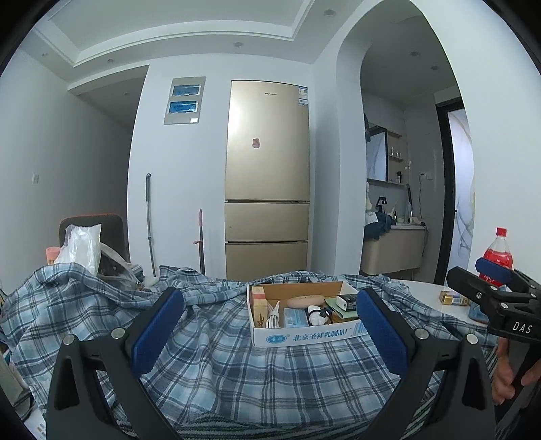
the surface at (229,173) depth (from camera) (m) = 1.18
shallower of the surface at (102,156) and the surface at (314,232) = surface at (314,232)
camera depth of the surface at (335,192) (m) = 1.47
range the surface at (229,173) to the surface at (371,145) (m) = 1.75
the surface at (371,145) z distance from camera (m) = 2.03
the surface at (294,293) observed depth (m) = 0.47
